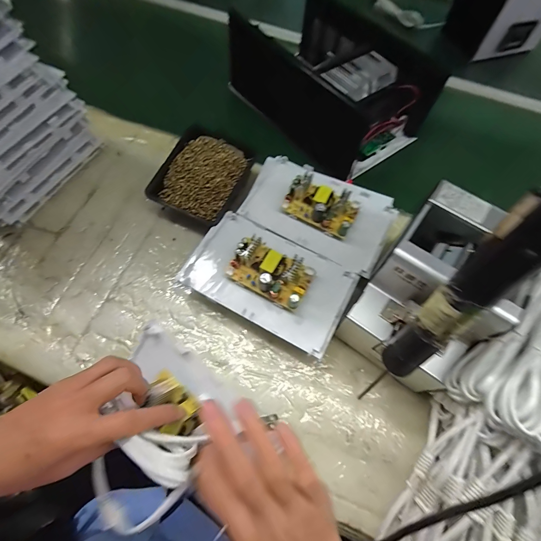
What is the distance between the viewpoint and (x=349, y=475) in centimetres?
33.4

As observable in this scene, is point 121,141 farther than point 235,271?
Yes

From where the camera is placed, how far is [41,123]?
0.40 m

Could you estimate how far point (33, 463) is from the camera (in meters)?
0.22

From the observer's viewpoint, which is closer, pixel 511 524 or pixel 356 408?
pixel 511 524

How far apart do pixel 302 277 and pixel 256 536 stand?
245 mm

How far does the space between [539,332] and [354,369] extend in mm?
188

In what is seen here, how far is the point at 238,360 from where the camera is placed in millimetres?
388

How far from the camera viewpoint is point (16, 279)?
1.411 ft

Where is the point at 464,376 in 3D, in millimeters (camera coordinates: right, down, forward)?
(184, 100, 288)

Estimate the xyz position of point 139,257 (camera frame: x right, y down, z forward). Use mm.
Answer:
(-190, -18, 441)

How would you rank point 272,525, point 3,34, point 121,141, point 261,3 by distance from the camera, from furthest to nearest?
point 261,3 > point 121,141 > point 3,34 > point 272,525

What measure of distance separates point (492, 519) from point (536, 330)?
0.575ft

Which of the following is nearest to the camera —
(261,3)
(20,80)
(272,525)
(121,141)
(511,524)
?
(272,525)

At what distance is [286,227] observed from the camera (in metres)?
0.41

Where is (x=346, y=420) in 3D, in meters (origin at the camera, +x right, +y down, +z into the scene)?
(0.090, 0.176, 0.359)

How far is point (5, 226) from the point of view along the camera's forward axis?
17.30 inches

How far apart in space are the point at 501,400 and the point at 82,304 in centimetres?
47.1

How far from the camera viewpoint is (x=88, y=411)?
0.24 meters

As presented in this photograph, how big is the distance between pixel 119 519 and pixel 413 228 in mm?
383

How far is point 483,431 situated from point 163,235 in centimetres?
44.3

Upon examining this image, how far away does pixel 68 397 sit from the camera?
24.1 cm

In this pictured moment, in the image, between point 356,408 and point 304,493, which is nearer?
point 304,493
